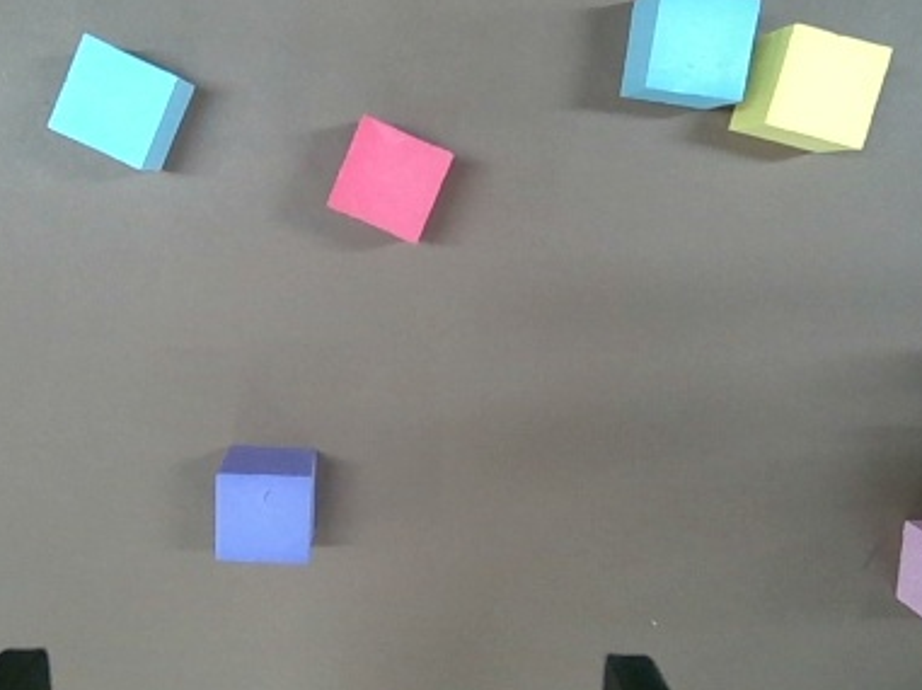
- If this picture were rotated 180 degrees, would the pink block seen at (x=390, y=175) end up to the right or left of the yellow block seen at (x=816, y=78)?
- Right
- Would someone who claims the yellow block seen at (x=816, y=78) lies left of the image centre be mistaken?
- Yes
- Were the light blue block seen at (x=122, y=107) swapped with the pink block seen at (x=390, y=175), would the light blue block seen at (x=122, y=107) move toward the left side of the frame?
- No
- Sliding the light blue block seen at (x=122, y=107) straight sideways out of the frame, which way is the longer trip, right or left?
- Right
